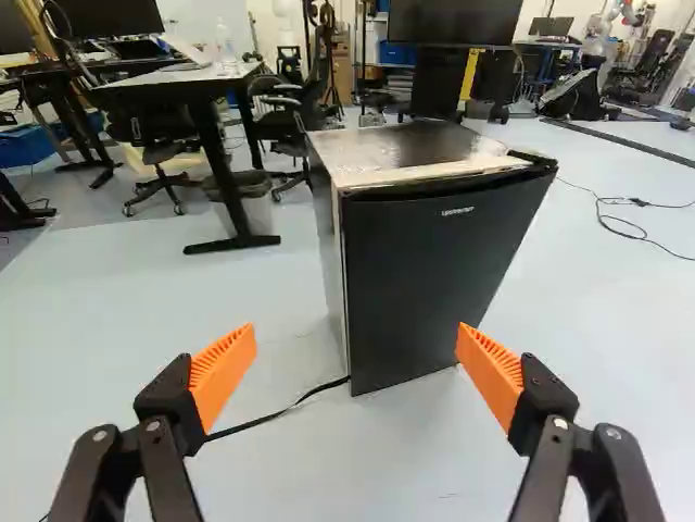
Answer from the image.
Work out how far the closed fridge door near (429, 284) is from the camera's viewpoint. 64.2 centimetres
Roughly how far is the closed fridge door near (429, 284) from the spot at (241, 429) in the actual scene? 79.5 centimetres
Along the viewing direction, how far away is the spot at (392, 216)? 48.1 centimetres
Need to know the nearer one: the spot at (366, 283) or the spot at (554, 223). the spot at (366, 283)
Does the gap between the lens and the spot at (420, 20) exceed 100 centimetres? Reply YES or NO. YES
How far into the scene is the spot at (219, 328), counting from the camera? 116.4 centimetres
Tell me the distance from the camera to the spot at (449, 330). 82.8 centimetres
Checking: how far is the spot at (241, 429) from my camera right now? 87.1 centimetres
